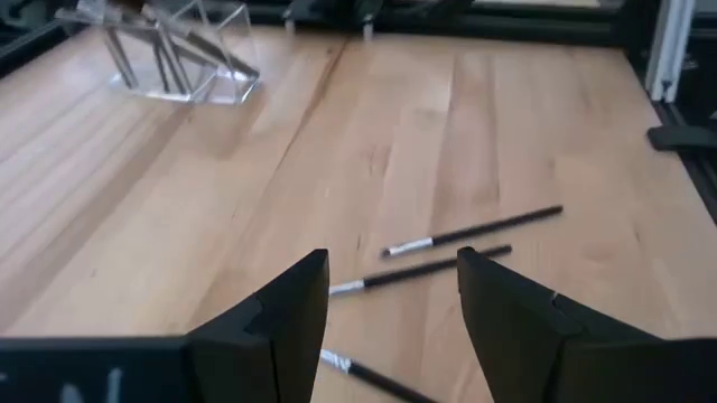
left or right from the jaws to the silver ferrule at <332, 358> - Left
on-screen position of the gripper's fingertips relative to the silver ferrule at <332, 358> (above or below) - Above
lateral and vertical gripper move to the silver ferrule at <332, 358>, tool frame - 2.7 centimetres left, 9.7 centimetres down
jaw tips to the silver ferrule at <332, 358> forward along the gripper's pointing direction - 6.7 centimetres
